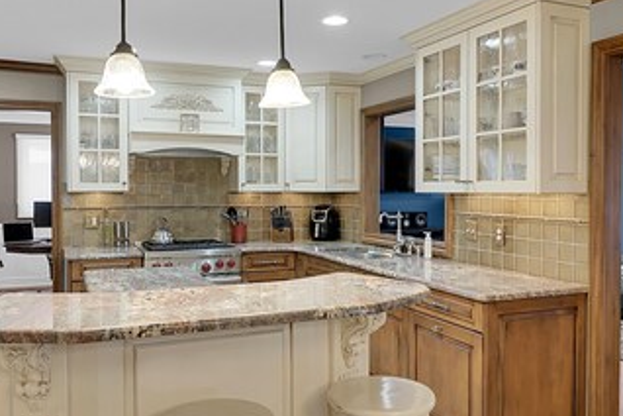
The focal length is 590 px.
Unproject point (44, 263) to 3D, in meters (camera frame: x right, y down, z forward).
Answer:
(-3.87, 0.81, 8.51)

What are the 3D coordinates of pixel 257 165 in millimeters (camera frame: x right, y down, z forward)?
(-495, -383, 5386)

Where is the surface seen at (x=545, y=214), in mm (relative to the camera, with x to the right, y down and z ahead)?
(1310, 38, 3356)

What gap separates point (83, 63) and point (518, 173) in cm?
337

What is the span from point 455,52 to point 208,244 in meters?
2.64

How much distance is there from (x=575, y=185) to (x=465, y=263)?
1082 millimetres

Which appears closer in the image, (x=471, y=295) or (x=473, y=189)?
(x=471, y=295)

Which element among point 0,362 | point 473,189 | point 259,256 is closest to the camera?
point 0,362

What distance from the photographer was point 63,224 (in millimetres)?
5026

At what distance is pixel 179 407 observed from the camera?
5.90 ft

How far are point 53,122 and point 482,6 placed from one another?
11.8 feet

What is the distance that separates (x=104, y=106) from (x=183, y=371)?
3.42 meters

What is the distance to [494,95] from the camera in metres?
3.40

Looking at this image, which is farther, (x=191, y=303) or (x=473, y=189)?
(x=473, y=189)

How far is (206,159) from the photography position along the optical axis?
5.56 m

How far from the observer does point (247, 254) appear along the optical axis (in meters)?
5.01

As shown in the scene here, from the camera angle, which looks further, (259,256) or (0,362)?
(259,256)

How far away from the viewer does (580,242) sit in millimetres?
3091

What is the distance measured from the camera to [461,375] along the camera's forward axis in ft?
9.94

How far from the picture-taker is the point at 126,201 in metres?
5.28

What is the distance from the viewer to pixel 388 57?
15.3ft

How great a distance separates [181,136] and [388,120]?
460cm

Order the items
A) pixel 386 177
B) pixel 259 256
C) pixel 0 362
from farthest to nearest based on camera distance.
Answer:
pixel 386 177 > pixel 259 256 > pixel 0 362
